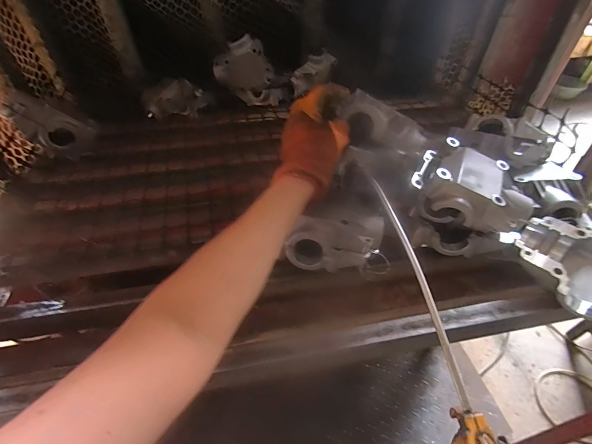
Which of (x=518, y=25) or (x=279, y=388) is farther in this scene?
(x=279, y=388)

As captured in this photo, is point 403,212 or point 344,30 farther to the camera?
point 344,30

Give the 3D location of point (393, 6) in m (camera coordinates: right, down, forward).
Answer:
(0.275, -0.606, 0.884)

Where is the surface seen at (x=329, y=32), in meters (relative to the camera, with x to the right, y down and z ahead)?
(0.094, -0.539, 0.894)

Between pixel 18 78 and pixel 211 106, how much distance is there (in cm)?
42.5

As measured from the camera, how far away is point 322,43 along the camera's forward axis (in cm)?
90.5

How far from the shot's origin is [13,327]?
0.426m

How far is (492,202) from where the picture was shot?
1.406 feet

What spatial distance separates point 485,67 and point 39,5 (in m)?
1.151

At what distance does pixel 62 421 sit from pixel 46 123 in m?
0.692

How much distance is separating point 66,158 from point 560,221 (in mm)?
934

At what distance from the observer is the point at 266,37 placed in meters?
0.880

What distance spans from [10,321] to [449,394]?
122.0 centimetres

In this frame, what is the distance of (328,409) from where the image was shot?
1.040 m

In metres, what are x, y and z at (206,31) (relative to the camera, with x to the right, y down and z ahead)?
(-0.246, -0.522, 0.862)

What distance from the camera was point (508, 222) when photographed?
442mm

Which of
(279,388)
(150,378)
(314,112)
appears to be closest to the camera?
(150,378)

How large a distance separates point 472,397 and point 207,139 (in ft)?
3.907

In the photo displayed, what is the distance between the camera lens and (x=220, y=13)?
835 millimetres

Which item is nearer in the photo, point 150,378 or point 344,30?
point 150,378

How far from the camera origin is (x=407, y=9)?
888 millimetres

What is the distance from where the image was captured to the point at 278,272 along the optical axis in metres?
0.478

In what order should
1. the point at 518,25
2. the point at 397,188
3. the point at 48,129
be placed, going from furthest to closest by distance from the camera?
the point at 518,25
the point at 48,129
the point at 397,188
